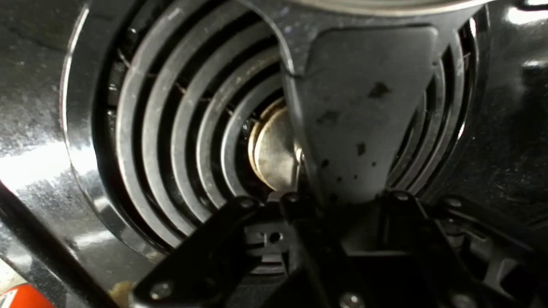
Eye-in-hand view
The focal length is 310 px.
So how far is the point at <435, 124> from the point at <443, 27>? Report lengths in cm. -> 10.5 cm
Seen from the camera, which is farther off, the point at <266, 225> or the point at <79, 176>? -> the point at <79, 176>
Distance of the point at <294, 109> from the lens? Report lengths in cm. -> 10.2 cm
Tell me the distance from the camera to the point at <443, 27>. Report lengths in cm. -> 8.9 cm
